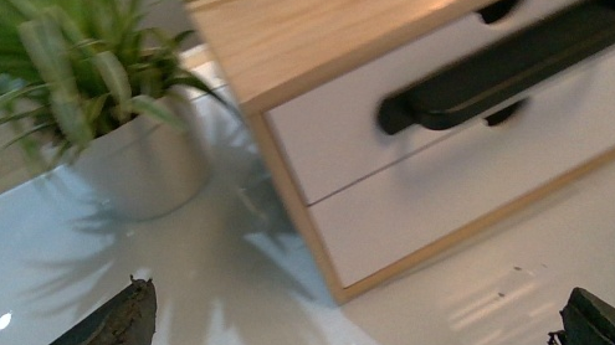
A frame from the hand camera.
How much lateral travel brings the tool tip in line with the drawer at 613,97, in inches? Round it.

From here, 9 inches to the right.

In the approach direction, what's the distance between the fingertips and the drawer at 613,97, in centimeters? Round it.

Something like 30 centimeters.

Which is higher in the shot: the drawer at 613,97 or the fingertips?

In the shot, the drawer at 613,97 appears higher than the fingertips.

